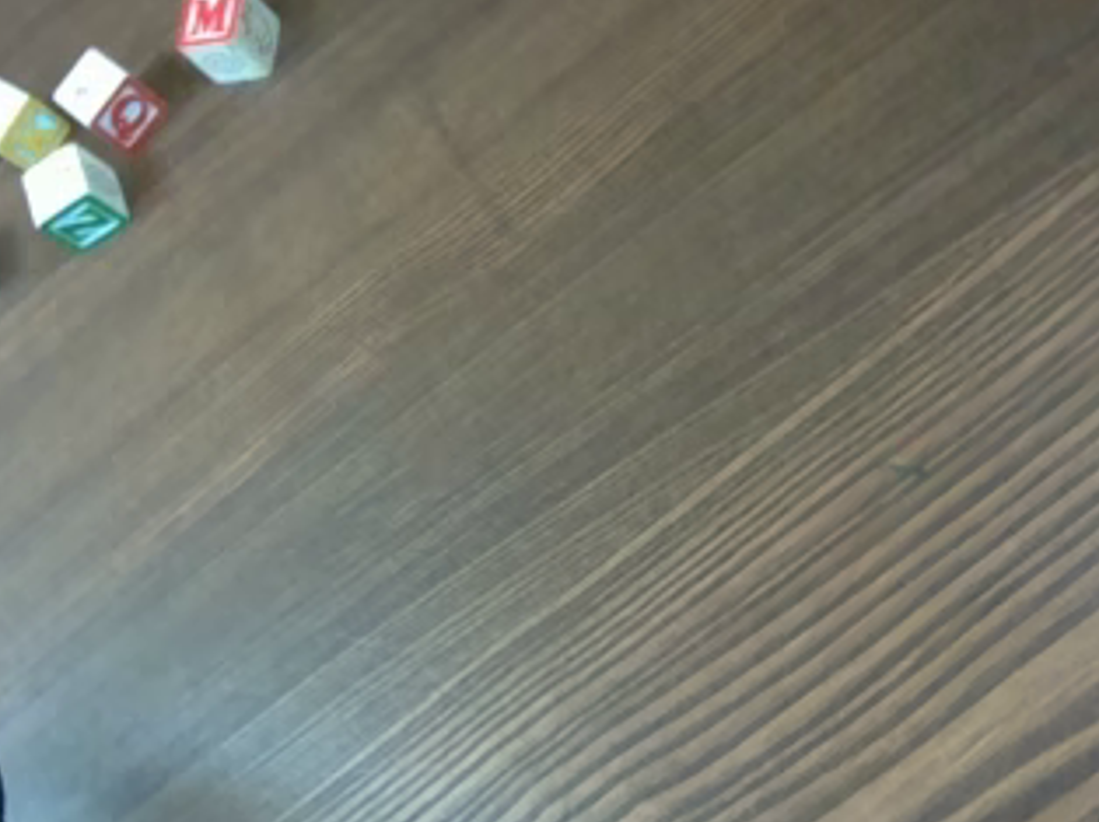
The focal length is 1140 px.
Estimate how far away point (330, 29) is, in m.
0.503
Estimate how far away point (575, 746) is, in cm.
37.9
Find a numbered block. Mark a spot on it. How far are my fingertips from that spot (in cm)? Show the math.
Where the fingertips would meet: at (547, 807), depth ≈ 9.5 cm
Numbered block: at (229, 26), depth ≈ 48.4 cm
Ahead = object depth - fingertip depth = 48.4 - 9.5 = 38.9 cm
Right of the fingertips ≈ -13.6 cm
Down from the fingertips ≈ -19.1 cm
Total distance = sqrt(ahead^2 + right^2 + down^2) = sqrt(38.9^2 + (-13.6)^2 + (-19.1)^2) = 45.4 cm
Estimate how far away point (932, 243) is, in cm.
38.8
